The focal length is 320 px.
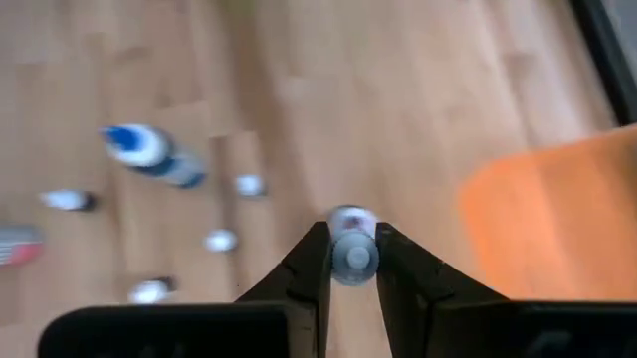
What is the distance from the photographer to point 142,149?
0.217 m

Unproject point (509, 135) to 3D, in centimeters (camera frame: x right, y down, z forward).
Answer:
(18.8, -4.4, 32.1)

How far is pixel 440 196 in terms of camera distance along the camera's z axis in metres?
0.309

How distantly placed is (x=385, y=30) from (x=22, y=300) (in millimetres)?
428

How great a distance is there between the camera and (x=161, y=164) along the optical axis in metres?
0.235

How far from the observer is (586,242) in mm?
304

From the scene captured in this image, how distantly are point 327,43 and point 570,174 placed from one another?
0.277 m

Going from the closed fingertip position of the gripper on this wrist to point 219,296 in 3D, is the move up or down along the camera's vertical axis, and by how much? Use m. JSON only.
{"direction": "down", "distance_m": 0.086}

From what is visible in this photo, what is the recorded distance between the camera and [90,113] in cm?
31.3

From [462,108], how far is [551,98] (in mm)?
96

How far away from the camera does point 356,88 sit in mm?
326

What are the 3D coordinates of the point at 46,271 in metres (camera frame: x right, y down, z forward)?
(-0.248, 0.083, 0.286)

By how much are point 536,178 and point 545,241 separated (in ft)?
0.199

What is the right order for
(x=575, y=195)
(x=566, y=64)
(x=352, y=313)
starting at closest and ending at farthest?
1. (x=352, y=313)
2. (x=575, y=195)
3. (x=566, y=64)

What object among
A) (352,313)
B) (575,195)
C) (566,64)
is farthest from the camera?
(566,64)

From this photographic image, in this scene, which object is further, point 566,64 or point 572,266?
point 566,64

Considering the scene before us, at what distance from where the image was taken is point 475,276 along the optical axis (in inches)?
11.69

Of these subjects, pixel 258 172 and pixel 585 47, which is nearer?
pixel 258 172

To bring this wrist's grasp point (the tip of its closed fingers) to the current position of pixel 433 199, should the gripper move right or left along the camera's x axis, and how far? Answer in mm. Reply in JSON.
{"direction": "right", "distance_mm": 96}

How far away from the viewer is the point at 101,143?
0.308 m

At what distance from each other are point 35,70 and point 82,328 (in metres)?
0.405

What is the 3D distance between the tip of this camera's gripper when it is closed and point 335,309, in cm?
20.4

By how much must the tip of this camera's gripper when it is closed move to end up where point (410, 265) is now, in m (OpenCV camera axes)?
(0.010, 0.001, -0.036)

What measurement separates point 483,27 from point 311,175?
0.803 feet

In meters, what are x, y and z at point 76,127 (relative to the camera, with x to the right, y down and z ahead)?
(-0.239, -0.051, 0.310)

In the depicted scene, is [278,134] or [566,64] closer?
[278,134]

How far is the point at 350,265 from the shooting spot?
0.090 m
